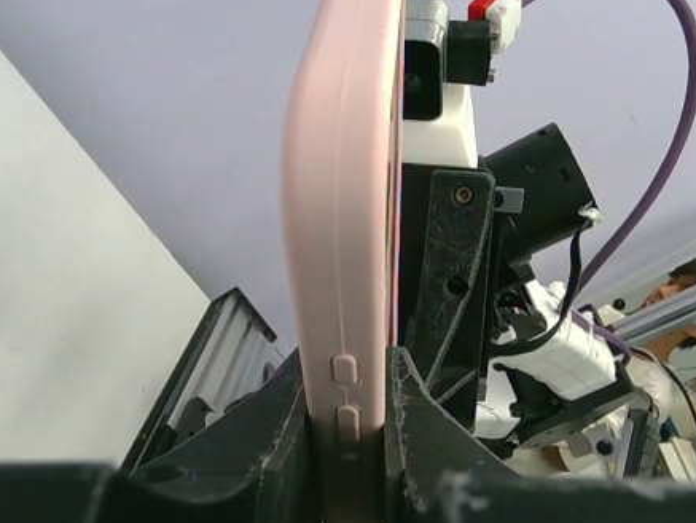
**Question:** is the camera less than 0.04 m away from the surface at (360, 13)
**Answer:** No

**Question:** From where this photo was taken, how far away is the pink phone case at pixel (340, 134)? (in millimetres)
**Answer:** 71 mm

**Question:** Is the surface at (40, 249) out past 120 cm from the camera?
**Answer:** No

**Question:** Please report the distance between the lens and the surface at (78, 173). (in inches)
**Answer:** 26.7 in

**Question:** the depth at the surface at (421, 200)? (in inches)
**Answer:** 9.0 in

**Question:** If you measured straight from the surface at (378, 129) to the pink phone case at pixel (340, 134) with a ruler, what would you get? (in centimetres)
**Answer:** 0.4 cm

